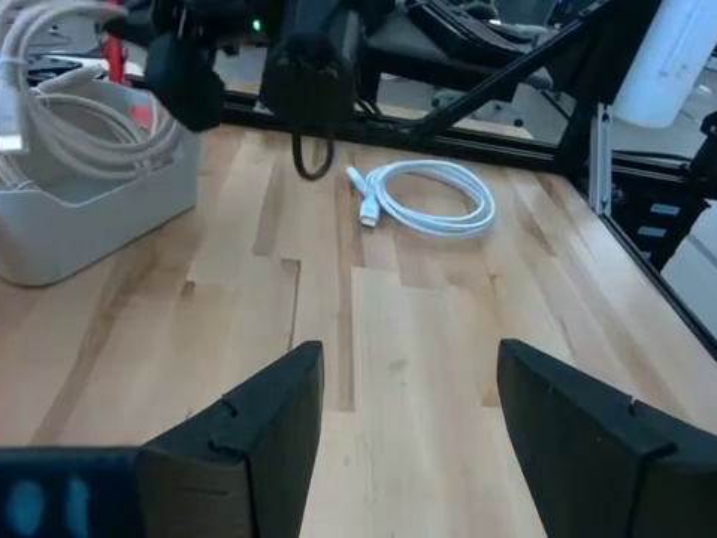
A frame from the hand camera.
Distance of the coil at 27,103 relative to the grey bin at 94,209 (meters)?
0.077
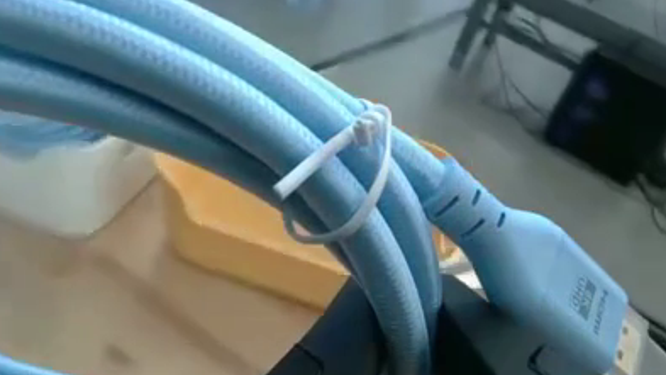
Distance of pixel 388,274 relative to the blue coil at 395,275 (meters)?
0.001
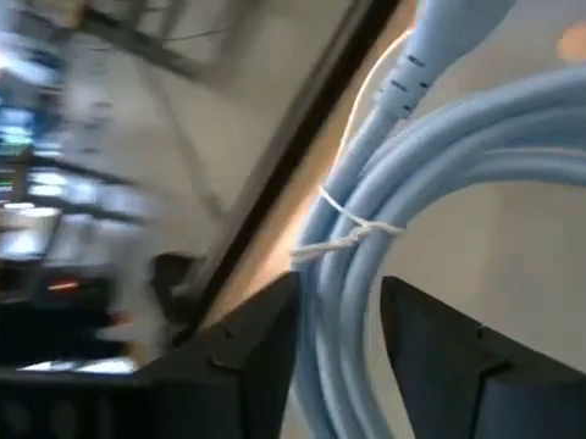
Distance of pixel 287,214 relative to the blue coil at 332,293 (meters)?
0.159
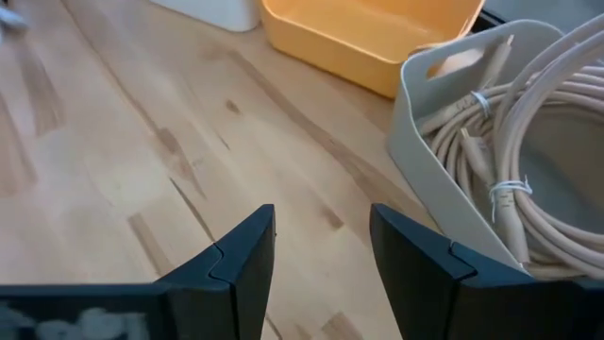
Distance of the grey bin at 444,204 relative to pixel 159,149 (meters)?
0.236
